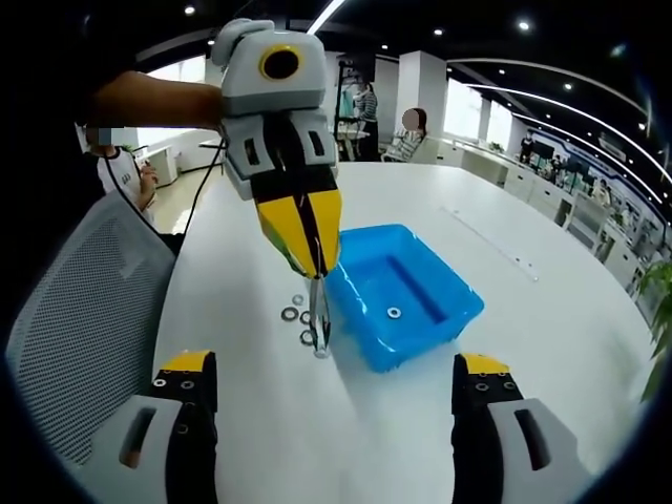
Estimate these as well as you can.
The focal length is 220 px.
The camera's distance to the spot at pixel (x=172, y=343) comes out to 17.9 cm.
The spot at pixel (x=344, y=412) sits 15.0 cm from the camera.
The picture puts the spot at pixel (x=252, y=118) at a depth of 13.0 cm.
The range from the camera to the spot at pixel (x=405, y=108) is 346.6 cm.
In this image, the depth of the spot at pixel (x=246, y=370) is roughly 17.4 cm.
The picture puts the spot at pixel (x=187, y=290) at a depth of 24.5 cm.
